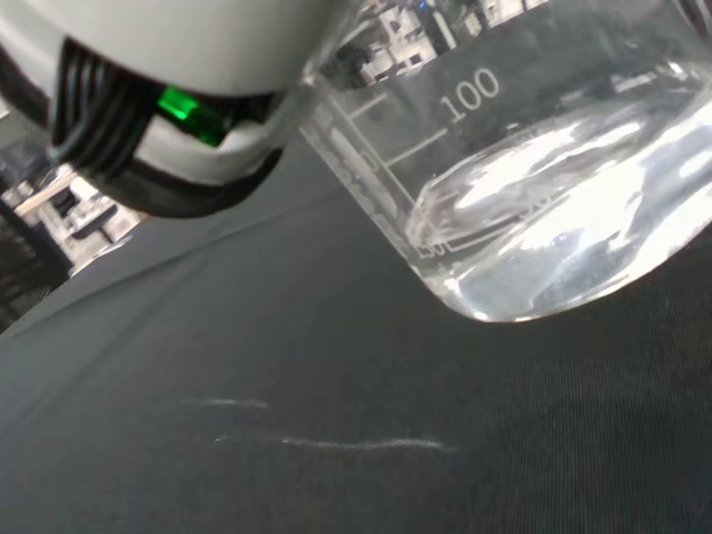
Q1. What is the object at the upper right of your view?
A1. It is a clear beaker with white measurement markings, holding some clear liquid.

Q2. Measure how far the cloth seen at (x=279, y=446) and the spot at (x=89, y=437) are from each other.
A2. roughly 11.9 centimeters

Q3. Compared to the spot at (x=393, y=447), how much farther from the lens is the spot at (x=239, y=231)?
A3. roughly 29.7 centimeters

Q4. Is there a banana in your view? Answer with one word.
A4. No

Q5. Find the distance between the spot at (x=300, y=238) and the camera.
A5. roughly 37.1 centimeters

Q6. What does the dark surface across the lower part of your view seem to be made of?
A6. Dark fabric

Q7. From the camera's point of view, which is nearer: the spot at (x=665, y=403) or the cloth seen at (x=279, y=446)?
A7. the spot at (x=665, y=403)

